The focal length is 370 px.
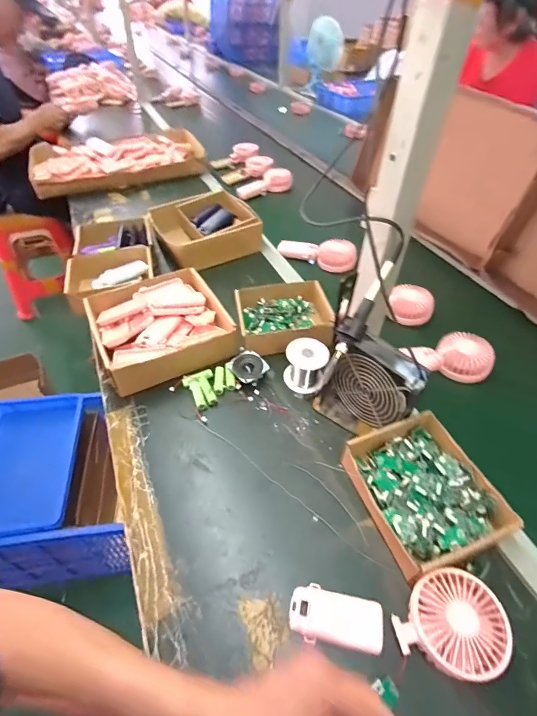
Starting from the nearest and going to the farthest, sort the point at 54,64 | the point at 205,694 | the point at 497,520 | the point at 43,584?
1. the point at 205,694
2. the point at 497,520
3. the point at 43,584
4. the point at 54,64

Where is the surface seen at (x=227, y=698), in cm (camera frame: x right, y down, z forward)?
(-2.9, 24.4, 26.9)

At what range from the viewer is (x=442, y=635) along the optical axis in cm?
35.4

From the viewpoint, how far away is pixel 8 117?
49.03 inches

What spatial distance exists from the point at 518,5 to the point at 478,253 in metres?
1.00

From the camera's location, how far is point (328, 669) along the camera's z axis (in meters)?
0.27

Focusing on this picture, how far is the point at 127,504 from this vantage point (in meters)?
0.47

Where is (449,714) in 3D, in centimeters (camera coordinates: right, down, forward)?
(16.8, 33.0, 34.8)

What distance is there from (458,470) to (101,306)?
0.62 m

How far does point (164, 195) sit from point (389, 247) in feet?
2.80

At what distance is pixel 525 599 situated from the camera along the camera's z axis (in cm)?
40.2

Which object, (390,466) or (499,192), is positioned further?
(499,192)

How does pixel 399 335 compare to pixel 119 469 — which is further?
pixel 399 335

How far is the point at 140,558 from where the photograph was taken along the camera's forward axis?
43.2 centimetres

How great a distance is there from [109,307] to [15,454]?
553 mm

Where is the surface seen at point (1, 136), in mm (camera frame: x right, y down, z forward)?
(-865, -716, 1213)

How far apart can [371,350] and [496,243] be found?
47.1 centimetres

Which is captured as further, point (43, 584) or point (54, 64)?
point (54, 64)

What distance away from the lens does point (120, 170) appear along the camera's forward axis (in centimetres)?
109.2

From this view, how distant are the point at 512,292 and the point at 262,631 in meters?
0.74

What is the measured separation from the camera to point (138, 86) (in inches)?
67.69

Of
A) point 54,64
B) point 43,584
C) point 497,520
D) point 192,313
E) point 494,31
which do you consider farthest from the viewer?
point 54,64

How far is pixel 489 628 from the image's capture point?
372mm
